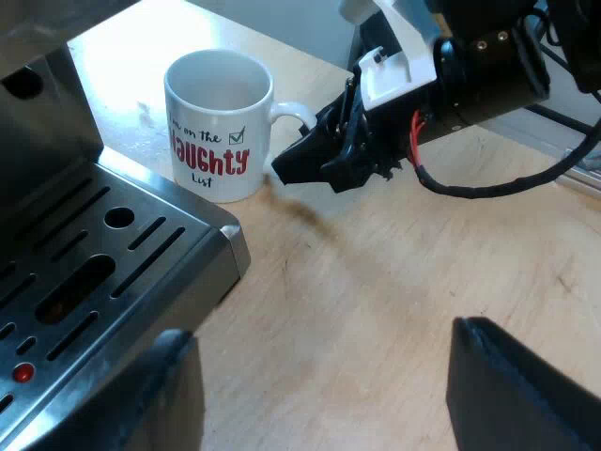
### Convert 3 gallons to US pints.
Three US gallons equal 24 US pints.

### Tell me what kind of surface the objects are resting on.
They are resting on a light brown tabletop that looks like wood.

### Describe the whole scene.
A white mug printed with a joke about the naughty list stands near a metal machine with a slotted tray on the left. A black and white robot gripper with a cable reaches in from the upper right, close to the mug's handle. Two dark, blurry gripper fingers show at the bottom edge.

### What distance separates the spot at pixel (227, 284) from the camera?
39.8 cm.

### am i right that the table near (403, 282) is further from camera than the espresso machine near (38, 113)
Yep.

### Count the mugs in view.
There is one mug in view.

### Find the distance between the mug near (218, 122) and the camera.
40.3 cm.

